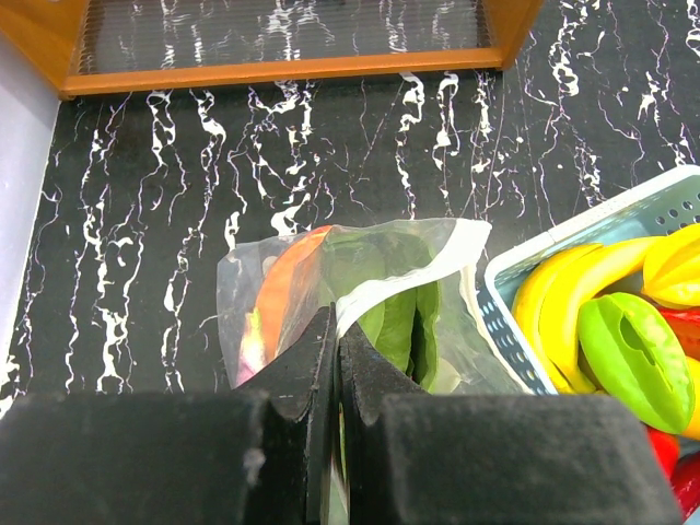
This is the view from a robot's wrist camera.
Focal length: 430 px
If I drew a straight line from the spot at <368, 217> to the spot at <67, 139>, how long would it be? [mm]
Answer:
About 337 millimeters
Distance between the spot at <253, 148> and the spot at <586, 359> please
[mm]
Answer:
About 361 millimeters
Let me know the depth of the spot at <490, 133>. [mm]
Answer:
About 448 millimeters
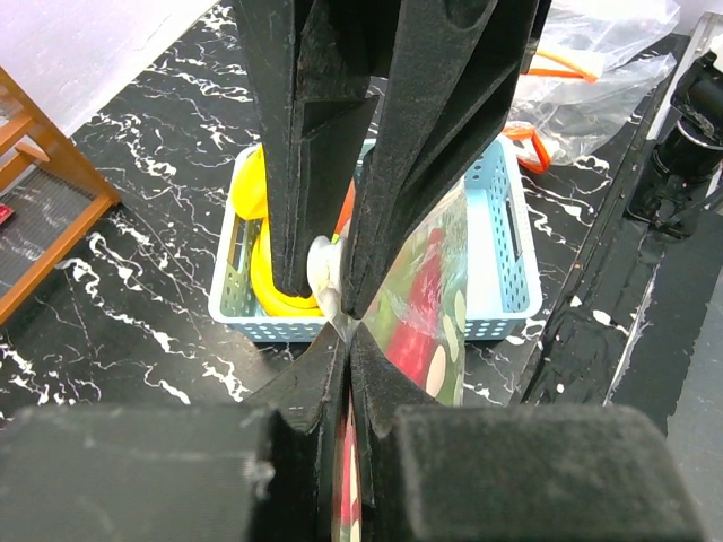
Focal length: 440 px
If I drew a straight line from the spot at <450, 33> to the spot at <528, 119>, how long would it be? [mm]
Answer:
About 464 millimeters
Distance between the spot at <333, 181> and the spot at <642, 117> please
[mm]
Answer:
About 602 millimeters
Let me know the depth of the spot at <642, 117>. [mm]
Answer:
About 563 millimeters
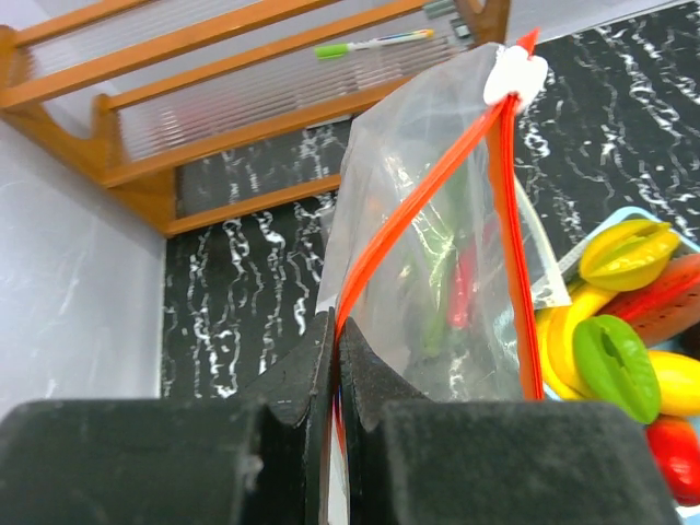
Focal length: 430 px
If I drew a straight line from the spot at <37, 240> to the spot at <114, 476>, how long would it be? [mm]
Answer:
About 535 millimeters
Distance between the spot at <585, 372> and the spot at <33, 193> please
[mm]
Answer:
About 598 millimeters
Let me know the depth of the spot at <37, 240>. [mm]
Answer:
About 460 millimeters
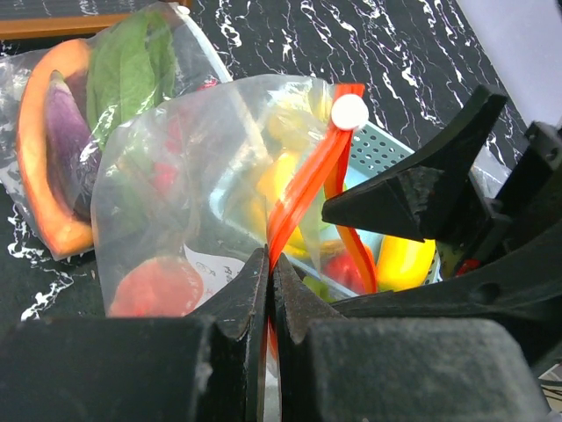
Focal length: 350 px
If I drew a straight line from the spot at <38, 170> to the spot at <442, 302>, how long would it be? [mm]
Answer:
About 356 millimeters
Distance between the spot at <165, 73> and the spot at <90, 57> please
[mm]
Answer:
About 84 millimeters
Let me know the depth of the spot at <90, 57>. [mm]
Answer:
About 380 millimeters
